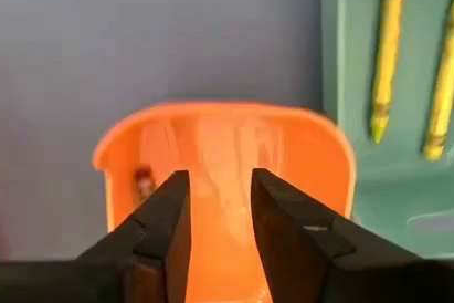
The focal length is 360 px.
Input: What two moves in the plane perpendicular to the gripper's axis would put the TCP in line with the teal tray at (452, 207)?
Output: right 12.3cm, down 4.1cm
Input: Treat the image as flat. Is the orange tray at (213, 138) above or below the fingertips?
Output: above
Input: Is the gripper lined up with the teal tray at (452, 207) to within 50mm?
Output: no
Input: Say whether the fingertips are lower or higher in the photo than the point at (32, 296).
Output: higher
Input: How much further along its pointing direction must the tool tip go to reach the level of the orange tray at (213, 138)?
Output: 8.4cm
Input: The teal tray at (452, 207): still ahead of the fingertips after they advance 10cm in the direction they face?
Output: no
